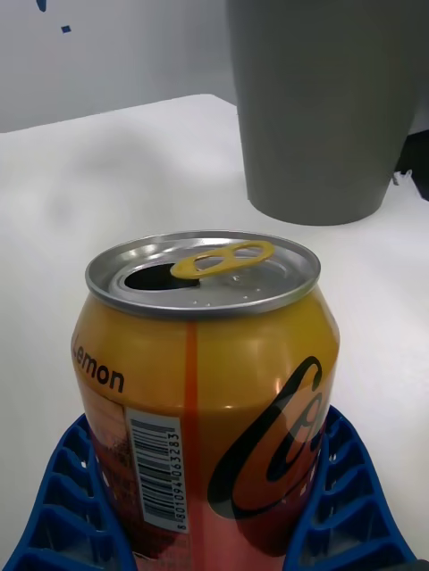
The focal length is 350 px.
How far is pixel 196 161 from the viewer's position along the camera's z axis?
0.543 metres

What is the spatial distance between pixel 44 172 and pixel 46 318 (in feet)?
1.126

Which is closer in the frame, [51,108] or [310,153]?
[310,153]

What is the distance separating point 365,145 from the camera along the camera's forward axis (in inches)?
12.44

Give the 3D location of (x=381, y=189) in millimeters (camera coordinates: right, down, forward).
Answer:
(180, -105, 368)

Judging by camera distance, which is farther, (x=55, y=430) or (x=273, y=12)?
(x=273, y=12)

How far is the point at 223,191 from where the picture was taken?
1.515 feet

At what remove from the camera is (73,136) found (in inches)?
26.46

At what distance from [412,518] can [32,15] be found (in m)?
1.602

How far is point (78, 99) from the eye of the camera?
4.505 feet

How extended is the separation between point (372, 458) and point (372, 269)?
174mm

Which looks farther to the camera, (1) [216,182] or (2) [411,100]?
(1) [216,182]

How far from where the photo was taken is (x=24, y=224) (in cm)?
41.8

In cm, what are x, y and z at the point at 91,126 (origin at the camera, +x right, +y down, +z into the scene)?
(-24.7, -33.6, 72.1)

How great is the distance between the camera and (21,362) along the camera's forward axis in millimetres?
259

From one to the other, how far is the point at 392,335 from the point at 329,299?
56 millimetres

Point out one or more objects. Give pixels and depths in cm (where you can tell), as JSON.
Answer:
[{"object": "gray bin", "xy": [323, 98], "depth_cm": 28.7}, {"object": "can", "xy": [206, 383]}]

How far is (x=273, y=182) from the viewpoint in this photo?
0.370 metres
